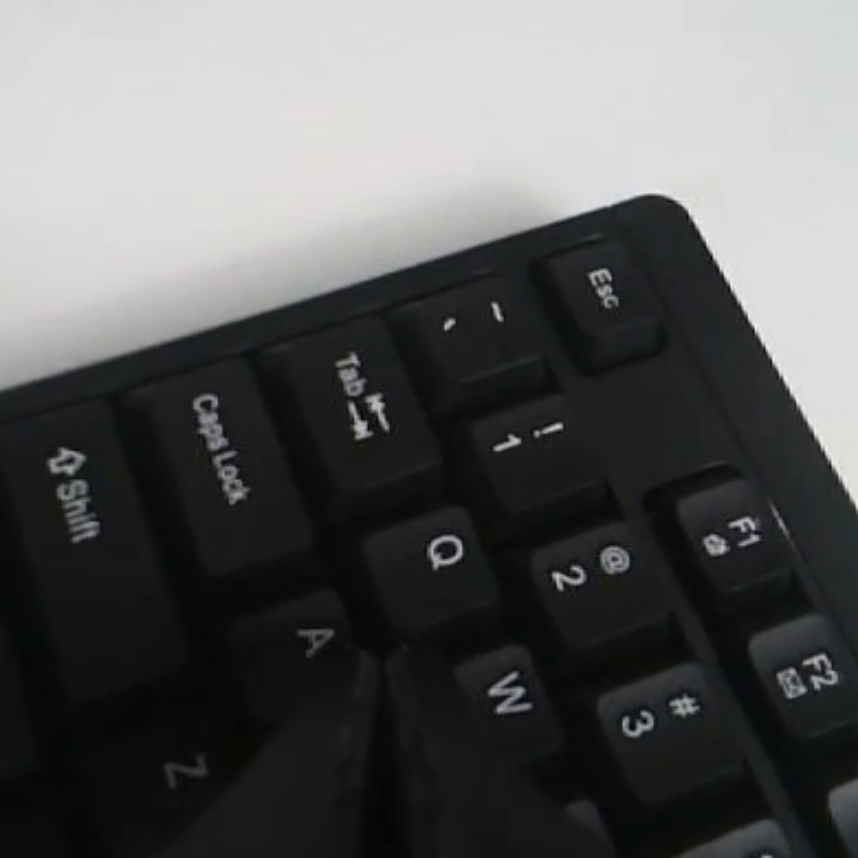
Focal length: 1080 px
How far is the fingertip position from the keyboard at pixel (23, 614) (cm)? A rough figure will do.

5cm

